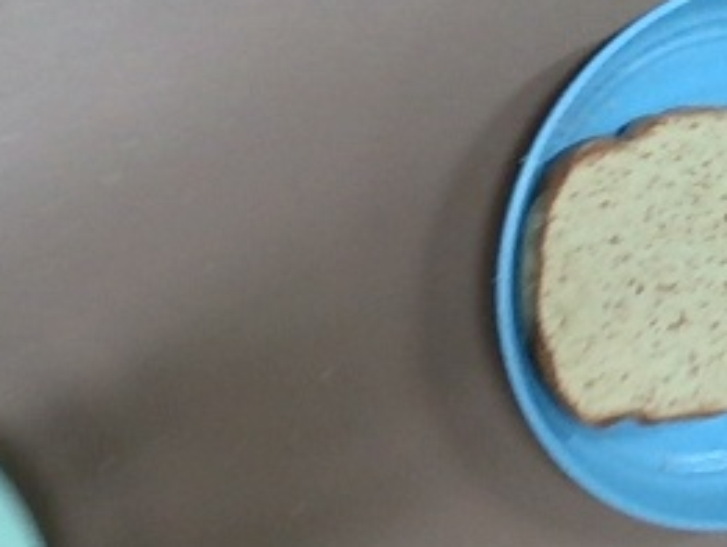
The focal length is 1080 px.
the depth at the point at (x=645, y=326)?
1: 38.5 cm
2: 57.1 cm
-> 1
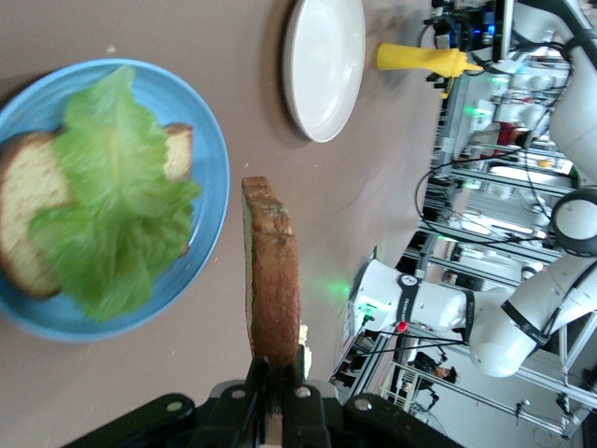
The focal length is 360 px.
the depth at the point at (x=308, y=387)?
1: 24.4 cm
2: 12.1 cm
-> 2
